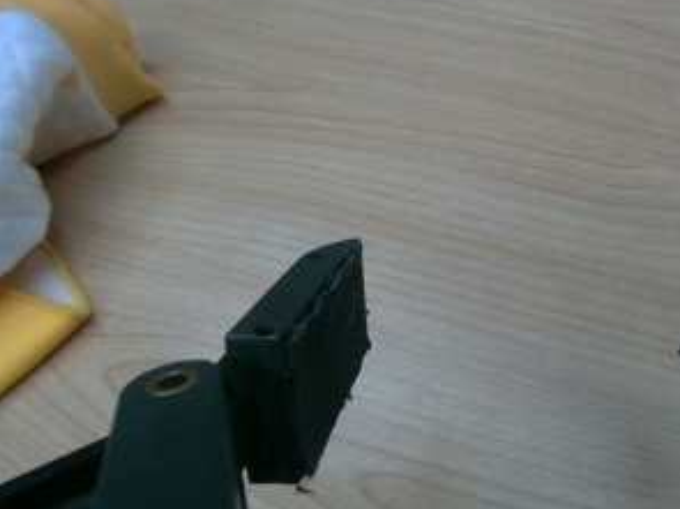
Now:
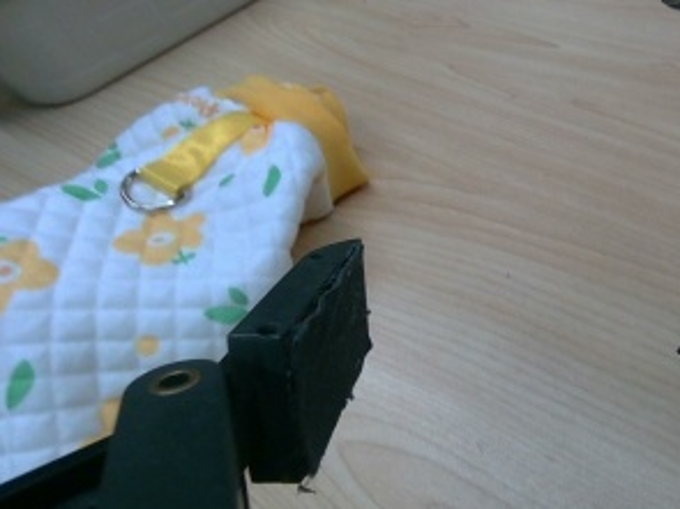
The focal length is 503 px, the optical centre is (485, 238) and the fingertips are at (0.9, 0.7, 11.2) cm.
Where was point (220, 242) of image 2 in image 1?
out of view
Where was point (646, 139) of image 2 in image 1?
[477, 18]
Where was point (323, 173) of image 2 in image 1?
[77, 74]
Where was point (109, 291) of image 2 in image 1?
out of view
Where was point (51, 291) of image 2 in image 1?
out of view
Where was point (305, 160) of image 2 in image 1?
[33, 50]
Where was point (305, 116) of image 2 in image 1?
[48, 12]
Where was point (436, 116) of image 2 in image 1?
[246, 23]
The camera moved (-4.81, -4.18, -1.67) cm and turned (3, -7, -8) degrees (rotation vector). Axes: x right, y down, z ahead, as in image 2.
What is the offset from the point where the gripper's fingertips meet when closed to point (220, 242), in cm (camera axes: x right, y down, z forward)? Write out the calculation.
In image 1: out of view, so can't triangulate
Depth ≈ 18.8 cm
Right of the camera = (x - centre x) * depth / focal length = (220 - 485) * 18.8 / 503 = -9.9 cm
Down from the camera = (y - centre y) * depth / focal length = (242 - 238) * 18.8 / 503 = 0.1 cm
From the fingertips = (right, down, depth) - fingertips = (-9.9, 0.1, 18.8) - (0.9, 0.7, 11.2) = (-10.8, -0.6, 7.6) cm
Between the fingers? no
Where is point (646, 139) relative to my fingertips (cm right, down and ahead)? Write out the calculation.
In image 1: (477, 18)
Lens distortion: small
Without the rotation = (477, 18) rotated by (-3, 7, 8) degrees = (567, 52)
Parallax in y = 52 - 139 = -87 px
Pixels from centre = 52 - 238 = -186 px
Depth = (focal length * move down - pixels from centre * move ahead) / parallax = (503 * (-4.18) - (-186) * (-1.67)) / (-87) = (-2102.54 - 310.62) / (-87) = -2413.16 / (-87) = 27.7 cm
Right of the camera = (x - centre x) * depth / focal length = (646 - 485) * 27.7 / 503 = 8.9 cm
Down from the camera = (y - centre y) * depth / focal length = (139 - 238) * 27.7 / 503 = -5.5 cm
From the fingertips = (right, down, depth) - fingertips = (8.9, -5.5, 27.7) - (0.9, 0.7, 11.2) = (8.0, -6.2, 16.5) cm
Between the fingers? no
